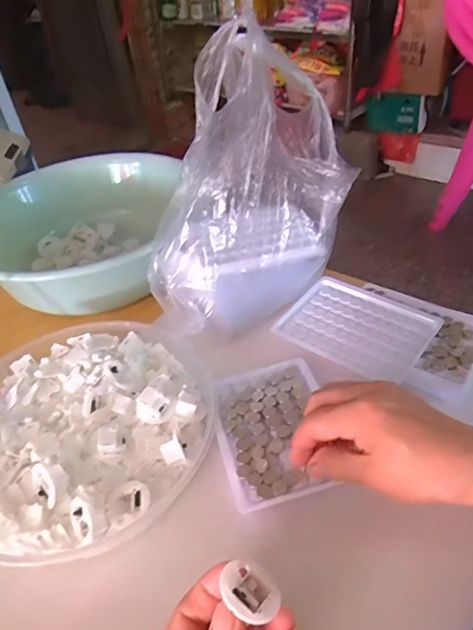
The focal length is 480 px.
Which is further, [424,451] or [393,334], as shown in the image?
[393,334]

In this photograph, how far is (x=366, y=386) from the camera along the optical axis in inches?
12.54

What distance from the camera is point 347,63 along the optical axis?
2211 mm

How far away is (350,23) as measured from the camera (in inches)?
81.75

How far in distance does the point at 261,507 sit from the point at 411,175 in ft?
7.84

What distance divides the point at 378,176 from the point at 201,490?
2.33m

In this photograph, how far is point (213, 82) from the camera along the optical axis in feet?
1.43

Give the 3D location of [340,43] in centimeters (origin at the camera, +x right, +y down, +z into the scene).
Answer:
(48.5, -126.5, 223.6)

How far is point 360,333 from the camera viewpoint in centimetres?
44.3

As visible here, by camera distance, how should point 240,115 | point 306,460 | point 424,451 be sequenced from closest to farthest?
point 424,451 < point 306,460 < point 240,115

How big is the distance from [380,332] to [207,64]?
0.939 feet

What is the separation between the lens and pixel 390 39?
2.10 metres

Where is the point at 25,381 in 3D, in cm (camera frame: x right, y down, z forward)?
(-18.9, 5.9, 43.1)

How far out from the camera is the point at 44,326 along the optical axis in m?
0.55

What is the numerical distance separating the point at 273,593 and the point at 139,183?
574mm

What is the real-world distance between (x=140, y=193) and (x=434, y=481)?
55.6 cm

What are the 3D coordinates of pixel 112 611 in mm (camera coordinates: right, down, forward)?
(-79, 189, 306)

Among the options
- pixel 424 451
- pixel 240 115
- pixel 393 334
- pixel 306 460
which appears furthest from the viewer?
pixel 393 334

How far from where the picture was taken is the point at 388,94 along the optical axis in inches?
85.96

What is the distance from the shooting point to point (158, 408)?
15.06 inches

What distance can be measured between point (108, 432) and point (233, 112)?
0.27m

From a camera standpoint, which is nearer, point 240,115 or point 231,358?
point 240,115

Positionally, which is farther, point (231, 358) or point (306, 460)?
point (231, 358)
